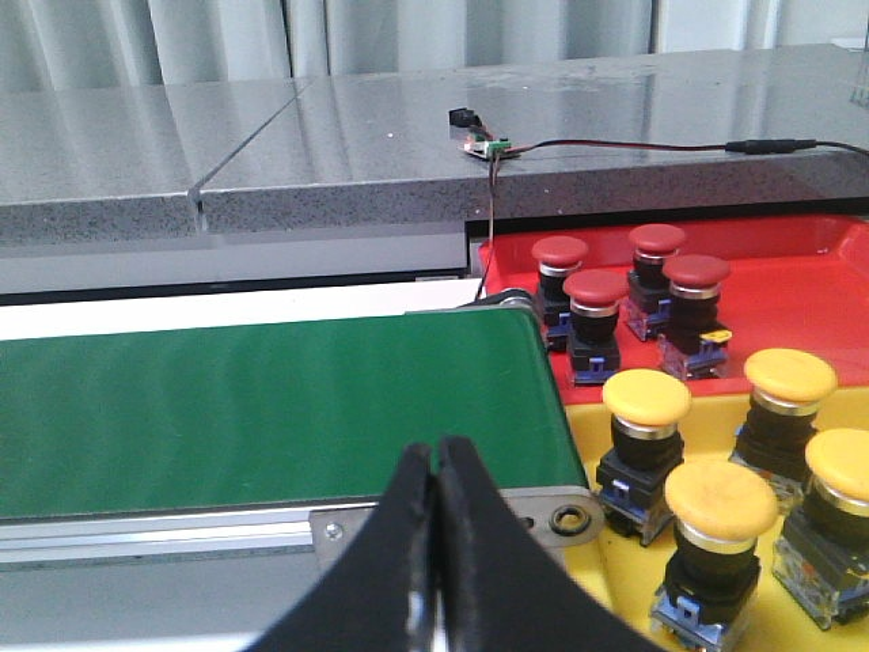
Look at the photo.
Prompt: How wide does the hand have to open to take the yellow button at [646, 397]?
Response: 1.4 inches

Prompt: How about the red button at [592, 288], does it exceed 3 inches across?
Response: No

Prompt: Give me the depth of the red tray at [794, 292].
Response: 20.7 inches

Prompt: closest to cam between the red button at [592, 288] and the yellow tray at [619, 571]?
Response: The yellow tray

